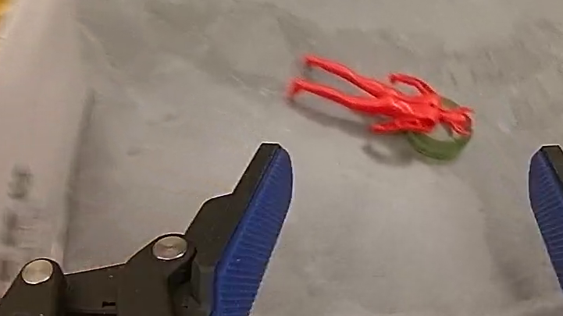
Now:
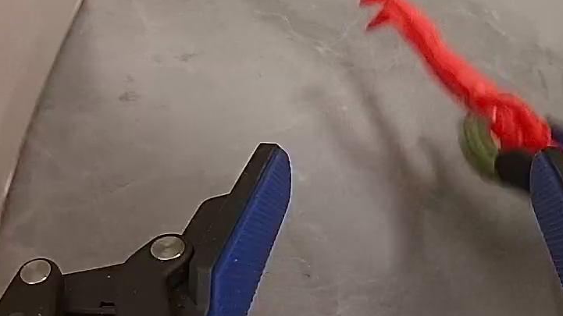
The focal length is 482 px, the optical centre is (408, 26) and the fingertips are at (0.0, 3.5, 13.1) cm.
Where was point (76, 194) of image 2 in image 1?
[111, 221]
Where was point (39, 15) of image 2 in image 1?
[63, 110]
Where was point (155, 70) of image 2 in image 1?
[150, 131]
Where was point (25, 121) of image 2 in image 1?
[65, 180]
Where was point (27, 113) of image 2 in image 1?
[66, 175]
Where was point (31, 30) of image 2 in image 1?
[59, 121]
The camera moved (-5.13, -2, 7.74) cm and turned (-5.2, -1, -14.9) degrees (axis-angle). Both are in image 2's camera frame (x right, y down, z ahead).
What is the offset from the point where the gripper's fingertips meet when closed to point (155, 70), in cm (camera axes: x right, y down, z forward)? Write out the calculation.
In image 1: (150, 131)
Lens distortion: noticeable, but triangulation still works here
With the camera's turn undone = (150, 131) rotated by (5.2, 1, 14.9) degrees = (151, 19)
Disparity in y = 19 - 70 = -51 px
Pixels from centre = 19 - 26 = -7 px
Depth = (focal length * move down - pixels from centre * move ahead) / disparity = (482 * (-2) - (-7) * 7.74) / (-51) = (-964 - (-54.18)) / (-51) = -909.82 / (-51) = 17.8 cm
Right of the camera: about -10.5 cm
Down from the camera: about 1.8 cm
From the fingertips = (right, down, depth) - fingertips = (-10.5, 1.8, 17.8) - (0.0, 3.5, 13.1) = (-10.5, -1.7, 4.7) cm
Between the fingers? no
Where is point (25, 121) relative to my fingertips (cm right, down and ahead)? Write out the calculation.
In image 1: (65, 180)
Lens distortion: noticeable, but triangulation still works here
With the camera's turn undone = (65, 180) rotated by (5.2, 1, 14.9) degrees = (61, 43)
Disparity in y = 43 - 121 = -78 px
Pixels from centre = 43 - 26 = 17 px
Depth = (focal length * move down - pixels from centre * move ahead) / disparity = (482 * (-2) - 17 * 7.74) / (-78) = (-964 - 131.58) / (-78) = -1095.58 / (-78) = 14.0 cm
Right of the camera: about -14.9 cm
Down from the camera: about 3.7 cm
From the fingertips = (right, down, depth) - fingertips = (-14.9, 3.7, 14.0) - (0.0, 3.5, 13.1) = (-14.9, 0.2, 0.9) cm
Between the fingers? no
